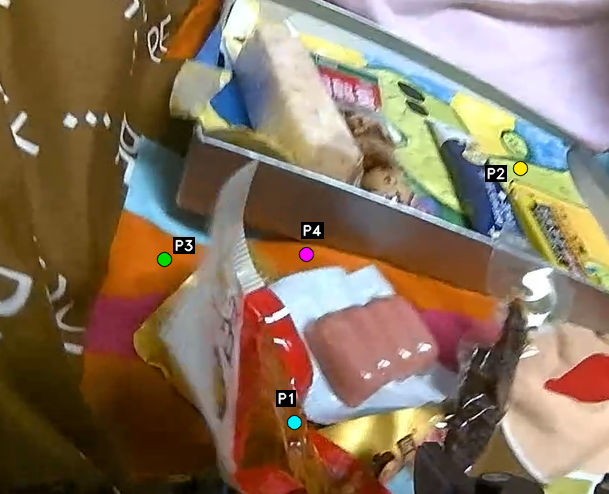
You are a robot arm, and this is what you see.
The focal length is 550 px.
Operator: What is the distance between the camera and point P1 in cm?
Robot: I'd estimate 12.3cm.
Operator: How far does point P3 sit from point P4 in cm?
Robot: I get 6.0cm.
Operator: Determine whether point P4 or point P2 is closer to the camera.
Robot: point P4
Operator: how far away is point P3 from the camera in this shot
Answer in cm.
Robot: Approximately 21.0cm.
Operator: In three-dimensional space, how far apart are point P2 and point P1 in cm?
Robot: Estimated: 36.4cm.
